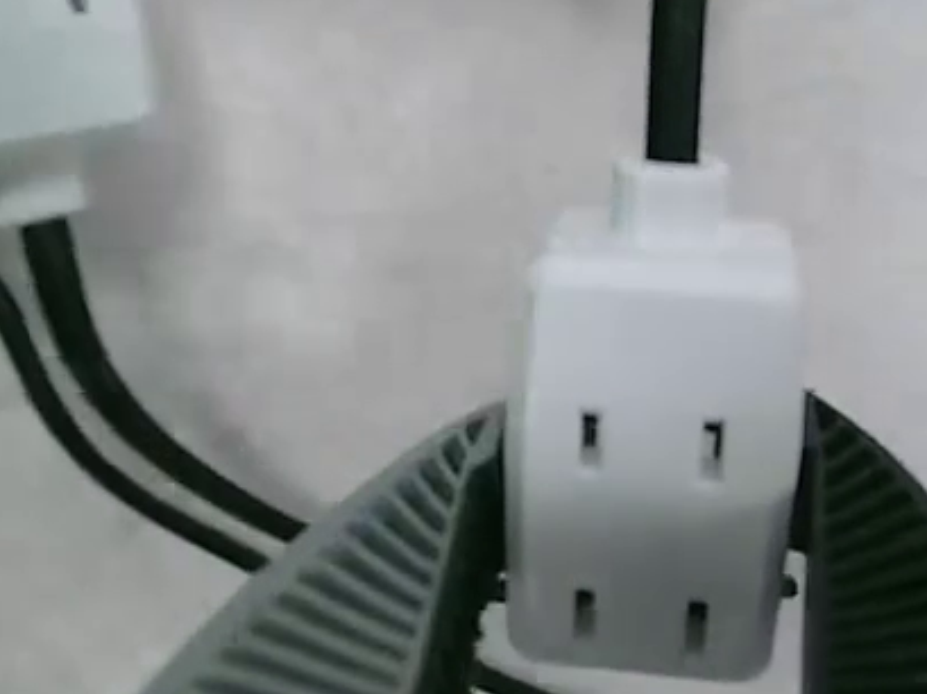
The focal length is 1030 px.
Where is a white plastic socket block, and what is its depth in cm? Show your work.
Position in the image: (656, 329)
Edges: (627, 671), (682, 166)
Span in pixels = √((682 - 627)² + (671 - 166)²) = 508 px
Physical span ≈ 5.6 cm
Distance = focal length × physical span / span in pixels = 1030 × 5.6 / 508 = 11.4 cm
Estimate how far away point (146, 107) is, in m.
0.131
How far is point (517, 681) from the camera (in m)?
0.168
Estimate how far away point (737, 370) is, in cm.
10.9
